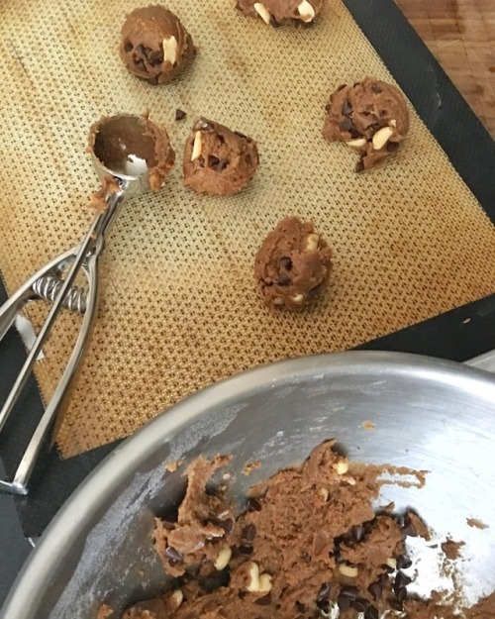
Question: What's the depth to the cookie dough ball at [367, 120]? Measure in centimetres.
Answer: roughly 53.8cm

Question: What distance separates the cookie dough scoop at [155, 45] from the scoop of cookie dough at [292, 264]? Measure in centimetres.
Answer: roughly 14.1cm

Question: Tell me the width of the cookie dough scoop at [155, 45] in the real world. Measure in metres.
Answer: roughly 0.041m

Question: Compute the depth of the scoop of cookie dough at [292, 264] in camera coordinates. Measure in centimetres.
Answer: roughly 50.0cm

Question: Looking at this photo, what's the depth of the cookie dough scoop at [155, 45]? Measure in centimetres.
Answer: roughly 54.1cm

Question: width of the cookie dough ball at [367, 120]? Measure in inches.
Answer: roughly 1.7in

